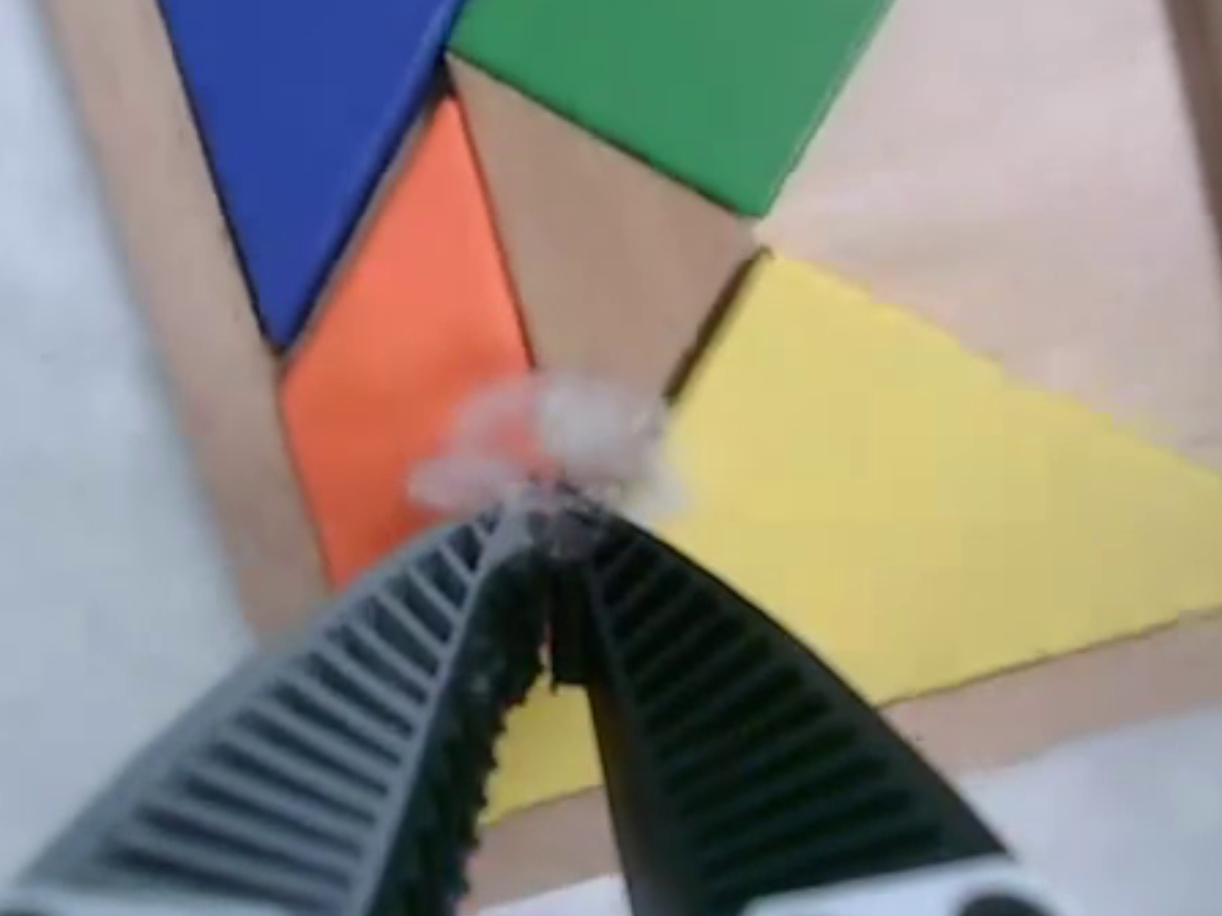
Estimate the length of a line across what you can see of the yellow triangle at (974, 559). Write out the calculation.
True span ≈ 3.4 cm
Opposite edges: (901, 698), (1059, 401)
Span in pixels = sqrt((1059 - 901)^2 + (698 - 401)^2) = 336 px
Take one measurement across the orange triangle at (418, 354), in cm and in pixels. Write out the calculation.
True span ≈ 1.7 cm
Opposite edges: (325, 299), (478, 389)
Span in pixels = sqrt((478 - 325)^2 + (389 - 299)^2) = 178 px
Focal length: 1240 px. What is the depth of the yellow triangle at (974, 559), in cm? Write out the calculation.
Distance from the camera = focal length * true span / span in pixels = 1240 * 3.4 / 336 = 12.5 cm
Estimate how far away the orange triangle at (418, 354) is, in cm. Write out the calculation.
Distance from the camera = focal length * true span / span in pixels = 1240 * 1.7 / 178 = 11.8 cm
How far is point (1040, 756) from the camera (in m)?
0.131
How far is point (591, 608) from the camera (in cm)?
11.4
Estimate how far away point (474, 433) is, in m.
0.118
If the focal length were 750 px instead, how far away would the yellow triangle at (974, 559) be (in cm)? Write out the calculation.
Distance from the camera = focal length * true span / span in pixels = 750 * 3.4 / 336 = 7.6 cm
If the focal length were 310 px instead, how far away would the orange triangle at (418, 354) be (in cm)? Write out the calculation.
Distance from the camera = focal length * true span / span in pixels = 310 * 1.7 / 178 = 3.0 cm
